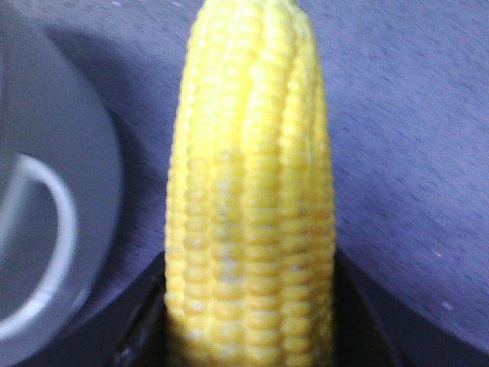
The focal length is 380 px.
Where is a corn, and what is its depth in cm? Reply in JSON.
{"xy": [250, 238], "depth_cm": 7.8}
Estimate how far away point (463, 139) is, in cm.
27.0
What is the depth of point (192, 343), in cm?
6.9
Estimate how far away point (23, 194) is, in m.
0.15
